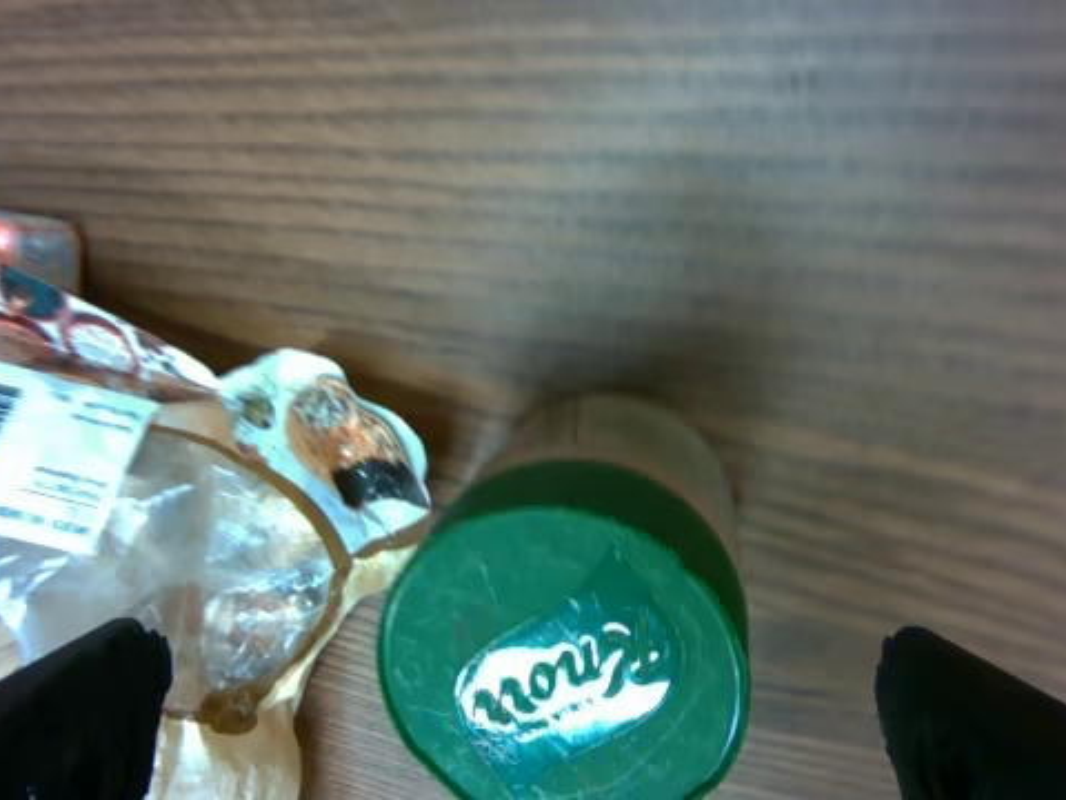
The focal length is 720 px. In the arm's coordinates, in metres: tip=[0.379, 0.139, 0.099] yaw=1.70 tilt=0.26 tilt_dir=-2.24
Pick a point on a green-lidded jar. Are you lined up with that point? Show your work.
Green-lidded jar: pixel (565, 641)
Going straight down, the gripper lands at: (560, 580)
Gap right in the picture ≈ 0.001 m
Gap up in the picture ≈ -0.010 m
Picture right, in the arm's axes = (cos(yaw), sin(yaw)) = (cos(1.70), sin(1.70)) = (-0.129, 0.992)
Picture up, in the arm's axes = (-sin(yaw), cos(yaw)) = (-0.992, -0.129)
Move = gap right × picture right + gap up × picture up = 0.001 × (-0.129, 0.992) + (-0.010) × (-0.992, -0.129) = (0.010, 0.002) m
New position = tip + move = (0.379, 0.139) + (0.010, 0.002) = (0.389, 0.141) m
Length of the move = √(0.010² + 0.002²) = 0.010 m
Lined up (within 0.02 m)? 0.010 < 0.02, so yes
